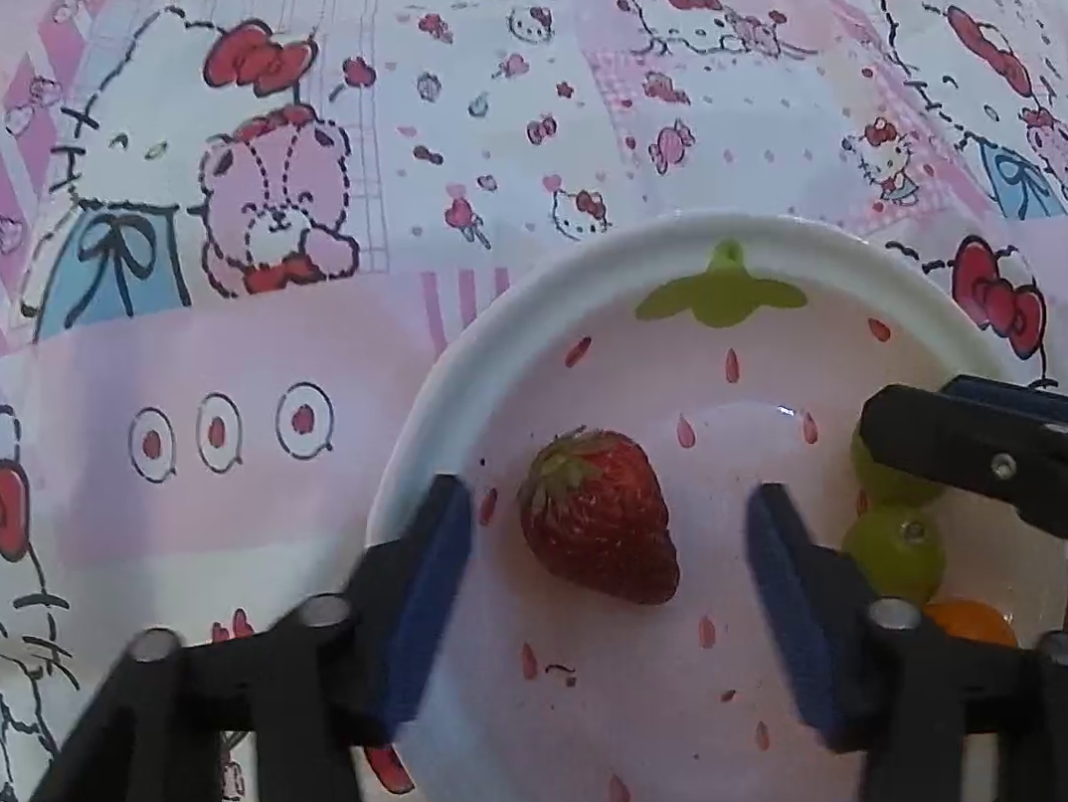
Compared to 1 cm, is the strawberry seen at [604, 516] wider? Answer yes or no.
Yes
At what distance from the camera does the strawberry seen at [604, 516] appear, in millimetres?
123 mm
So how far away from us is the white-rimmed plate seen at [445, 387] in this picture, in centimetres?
12.9 cm
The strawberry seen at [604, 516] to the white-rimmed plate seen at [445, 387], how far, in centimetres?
4.4 cm
